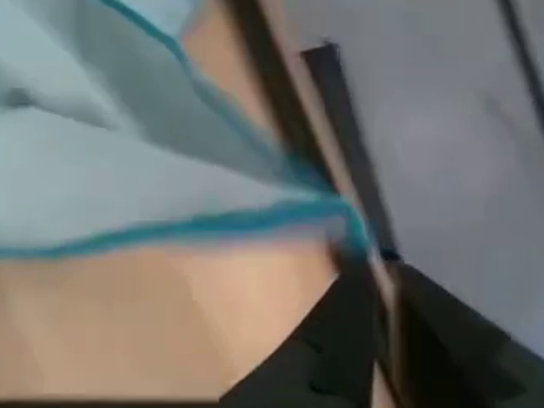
What's the camera-distance offset of pixel (516, 165) beyond pixel (158, 304)? (in inches)
Answer: 49.0 inches
depth of pixel (274, 344)
(in inches)
Answer: 14.7 inches
How far off is pixel (274, 344) from pixel (7, 236)? (in inches)
Answer: 7.0 inches
Depth of pixel (327, 380) from the viewer? (in inches)
Answer: 2.4 inches
